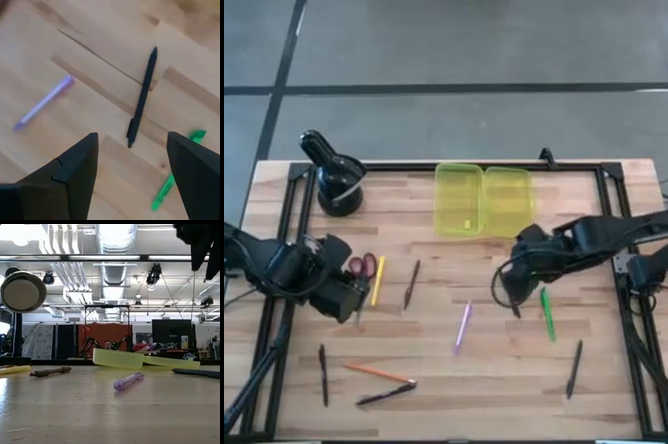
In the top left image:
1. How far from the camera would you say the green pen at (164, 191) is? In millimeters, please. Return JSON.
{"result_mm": 282}
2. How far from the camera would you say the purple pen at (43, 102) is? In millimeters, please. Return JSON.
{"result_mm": 310}
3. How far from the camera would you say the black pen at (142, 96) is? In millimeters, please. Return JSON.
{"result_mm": 280}
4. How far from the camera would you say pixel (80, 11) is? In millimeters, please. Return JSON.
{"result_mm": 288}
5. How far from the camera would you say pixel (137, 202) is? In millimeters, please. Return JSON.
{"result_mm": 297}
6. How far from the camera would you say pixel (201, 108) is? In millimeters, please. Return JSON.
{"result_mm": 264}
